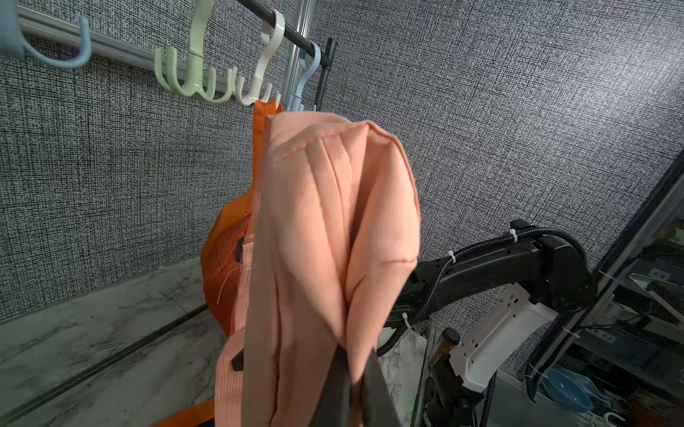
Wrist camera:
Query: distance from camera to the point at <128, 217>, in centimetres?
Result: 54.3
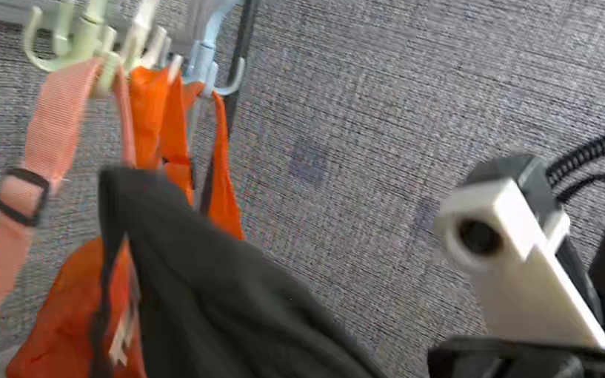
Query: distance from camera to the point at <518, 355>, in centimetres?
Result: 20.5
